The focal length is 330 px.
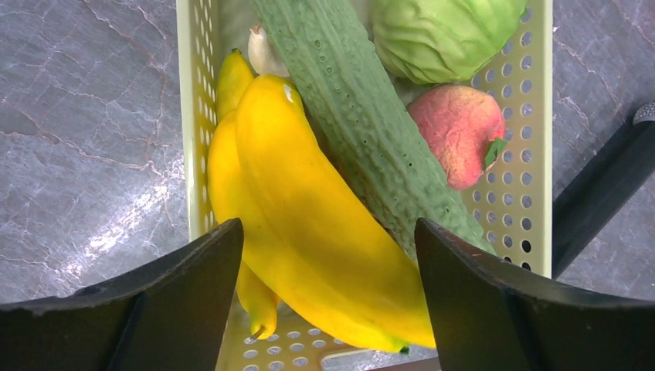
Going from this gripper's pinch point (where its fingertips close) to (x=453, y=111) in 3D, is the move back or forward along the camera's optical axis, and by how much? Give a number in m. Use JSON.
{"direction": "forward", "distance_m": 0.051}

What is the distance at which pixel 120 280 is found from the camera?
3.31 inches

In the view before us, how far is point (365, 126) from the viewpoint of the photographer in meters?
0.162

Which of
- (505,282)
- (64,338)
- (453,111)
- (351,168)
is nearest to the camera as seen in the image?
(64,338)

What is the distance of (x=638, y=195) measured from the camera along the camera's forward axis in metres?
0.335

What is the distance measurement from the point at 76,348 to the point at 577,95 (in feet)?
1.274

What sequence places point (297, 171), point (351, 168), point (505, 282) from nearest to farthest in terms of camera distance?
point (505, 282) → point (297, 171) → point (351, 168)

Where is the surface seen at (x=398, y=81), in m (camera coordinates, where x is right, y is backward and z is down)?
(0.047, -0.239, -0.075)

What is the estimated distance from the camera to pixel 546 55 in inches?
7.80

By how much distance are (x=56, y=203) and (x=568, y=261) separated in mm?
384

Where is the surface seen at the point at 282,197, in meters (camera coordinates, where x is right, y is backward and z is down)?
(-0.020, -0.132, 0.004)

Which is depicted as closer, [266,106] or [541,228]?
[266,106]

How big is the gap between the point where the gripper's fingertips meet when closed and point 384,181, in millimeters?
37

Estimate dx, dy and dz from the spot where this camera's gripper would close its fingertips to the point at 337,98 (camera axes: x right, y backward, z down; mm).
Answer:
(4, -10, -61)

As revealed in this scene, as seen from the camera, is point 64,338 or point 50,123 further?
point 50,123

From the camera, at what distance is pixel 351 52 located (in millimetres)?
159

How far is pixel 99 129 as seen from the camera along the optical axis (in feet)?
0.709

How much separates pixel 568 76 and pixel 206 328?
35.7 cm

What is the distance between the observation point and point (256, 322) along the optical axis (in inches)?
6.66

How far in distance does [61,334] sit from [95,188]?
20.4 centimetres

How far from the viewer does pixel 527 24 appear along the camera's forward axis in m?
0.207

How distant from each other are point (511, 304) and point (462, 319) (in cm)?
3.0

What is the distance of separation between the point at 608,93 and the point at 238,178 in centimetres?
36.1

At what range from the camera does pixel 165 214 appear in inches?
9.00

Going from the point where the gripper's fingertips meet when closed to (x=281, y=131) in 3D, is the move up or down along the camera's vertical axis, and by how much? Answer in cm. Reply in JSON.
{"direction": "up", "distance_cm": 4.1}

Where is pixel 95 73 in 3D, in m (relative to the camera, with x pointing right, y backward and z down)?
(-0.154, -0.214, -0.073)

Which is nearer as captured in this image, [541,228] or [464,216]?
[464,216]
